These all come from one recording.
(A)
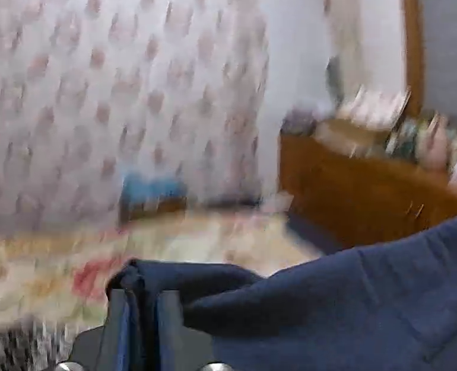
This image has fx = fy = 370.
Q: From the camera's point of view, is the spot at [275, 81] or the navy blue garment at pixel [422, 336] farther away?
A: spot at [275, 81]
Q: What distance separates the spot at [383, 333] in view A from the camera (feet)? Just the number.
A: 0.6
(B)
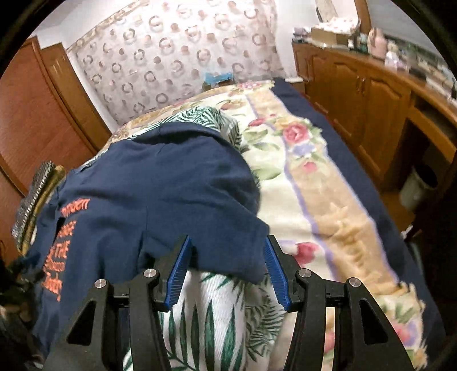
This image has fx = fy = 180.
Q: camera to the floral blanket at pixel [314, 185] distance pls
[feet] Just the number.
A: 1.5
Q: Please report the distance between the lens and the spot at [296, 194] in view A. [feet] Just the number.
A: 7.6
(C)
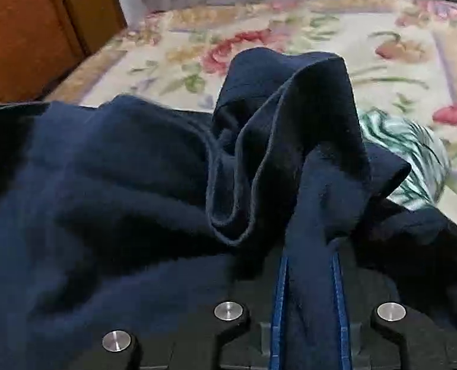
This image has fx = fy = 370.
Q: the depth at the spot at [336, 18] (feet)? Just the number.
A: 3.4
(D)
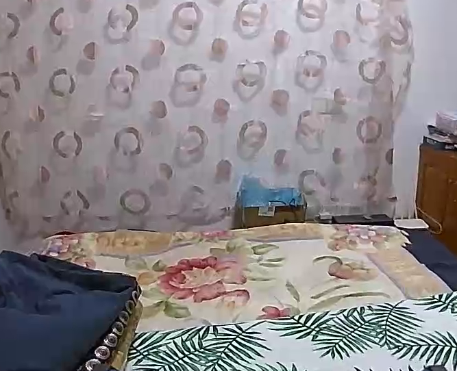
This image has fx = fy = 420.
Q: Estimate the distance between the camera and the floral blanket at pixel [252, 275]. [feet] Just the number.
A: 3.9
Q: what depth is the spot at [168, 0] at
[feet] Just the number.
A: 6.4
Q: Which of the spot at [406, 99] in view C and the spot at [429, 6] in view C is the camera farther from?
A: spot at [429, 6] in view C
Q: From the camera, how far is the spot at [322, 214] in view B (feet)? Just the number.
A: 1.3
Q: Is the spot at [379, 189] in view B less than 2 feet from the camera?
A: No.
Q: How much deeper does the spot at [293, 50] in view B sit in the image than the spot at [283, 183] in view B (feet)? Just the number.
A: 2.7
